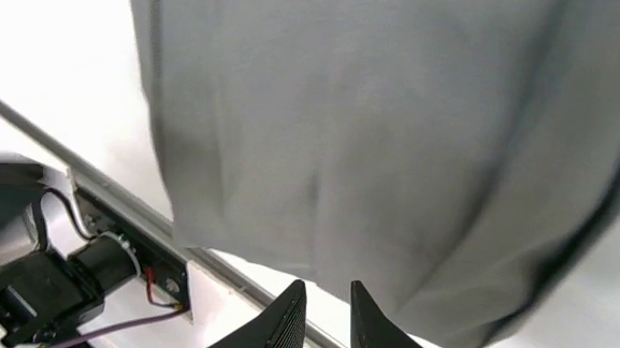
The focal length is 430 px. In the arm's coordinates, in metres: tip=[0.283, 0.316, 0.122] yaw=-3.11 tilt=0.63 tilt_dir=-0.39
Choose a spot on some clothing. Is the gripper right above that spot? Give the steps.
Clothing: at (365, 128)
Spot straight below the gripper: (437, 179)
Offset right in the picture ≈ -0.040 m
Offset up in the picture ≈ 0.017 m
Picture right, in the arm's axes = (cos(yaw), sin(yaw)) = (cos(-3.11), sin(-3.11)) = (-1.000, -0.032)
Picture up, in the arm's axes = (-sin(yaw), cos(yaw)) = (0.032, -1.000)
Move = offset right × picture right + offset up × picture up = -0.040 × (-1.000, -0.032) + 0.017 × (0.032, -1.000) = (0.041, -0.016) m
Goal = tip + move = (0.283, 0.316) + (0.041, -0.016) = (0.324, 0.300) m
Distance to move = √(0.041² + (-0.016)²) = 0.044 m
Lined up (within 0.02 m)? 0.044 ≥ 0.02, so no
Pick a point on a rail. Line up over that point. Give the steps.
Rail: at (118, 198)
Spot straight below the gripper: (437, 179)
Offset right in the picture ≈ -0.371 m
Offset up in the picture ≈ -0.148 m
Picture right, in the arm's axes = (cos(yaw), sin(yaw)) = (cos(-3.11), sin(-3.11)) = (-1.000, -0.032)
Picture up, in the arm's axes = (-sin(yaw), cos(yaw)) = (0.032, -1.000)
Move = offset right × picture right + offset up × picture up = -0.371 × (-1.000, -0.032) + (-0.148) × (0.032, -1.000) = (0.366, 0.160) m
Goal = tip + move = (0.283, 0.316) + (0.366, 0.160) = (0.649, 0.476) m
Distance to move = √(0.366² + 0.160²) = 0.399 m
Lined up already (within 0.02 m)? 0.399 ≥ 0.02, so no
